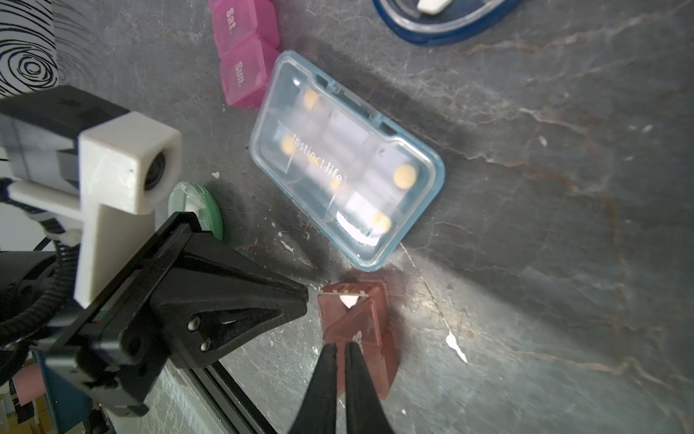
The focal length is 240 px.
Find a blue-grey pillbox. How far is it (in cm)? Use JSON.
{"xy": [345, 176], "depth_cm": 14.3}
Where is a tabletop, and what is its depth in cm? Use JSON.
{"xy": [544, 244], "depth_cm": 10.5}
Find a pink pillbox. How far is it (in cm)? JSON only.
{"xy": [244, 55], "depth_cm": 15.1}
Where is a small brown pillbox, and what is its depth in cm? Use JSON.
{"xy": [356, 315], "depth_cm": 13.5}
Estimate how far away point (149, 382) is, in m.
0.129
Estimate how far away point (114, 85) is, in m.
0.309
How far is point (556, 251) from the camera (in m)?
0.103
